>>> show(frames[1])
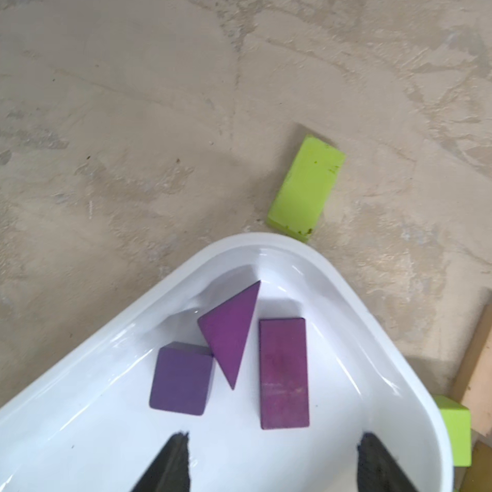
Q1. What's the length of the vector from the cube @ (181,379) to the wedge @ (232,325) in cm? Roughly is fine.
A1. approximately 4 centimetres

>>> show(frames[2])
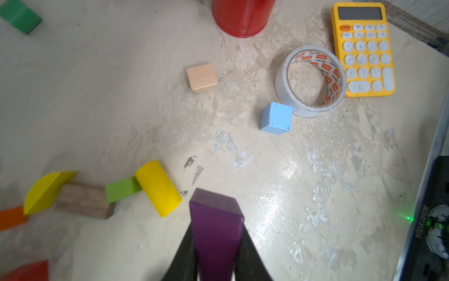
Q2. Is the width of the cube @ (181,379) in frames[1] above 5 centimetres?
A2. no

